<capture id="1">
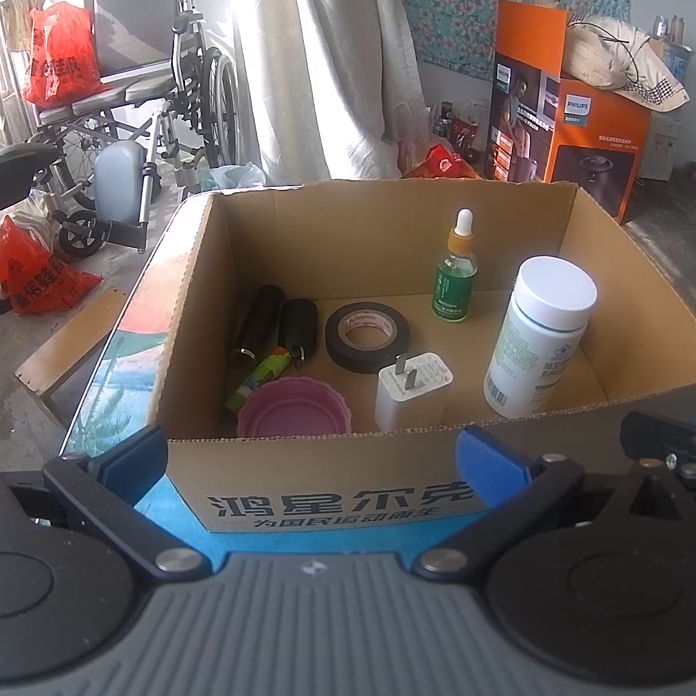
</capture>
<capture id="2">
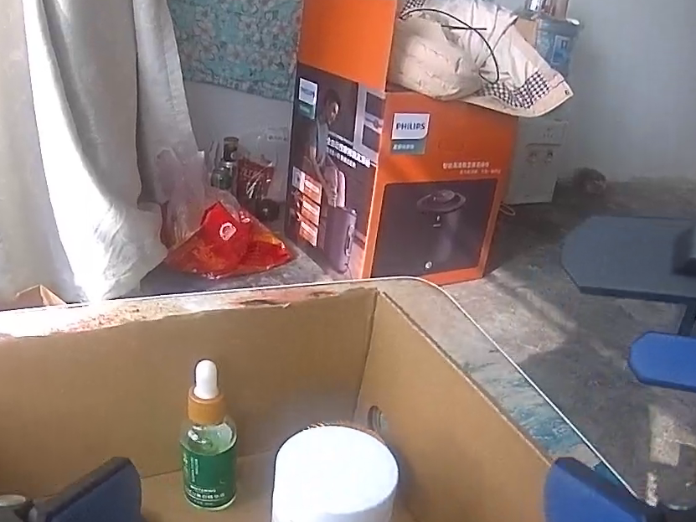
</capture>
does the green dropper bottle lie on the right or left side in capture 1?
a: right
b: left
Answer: a
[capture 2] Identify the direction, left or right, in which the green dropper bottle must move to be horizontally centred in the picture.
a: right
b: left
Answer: a
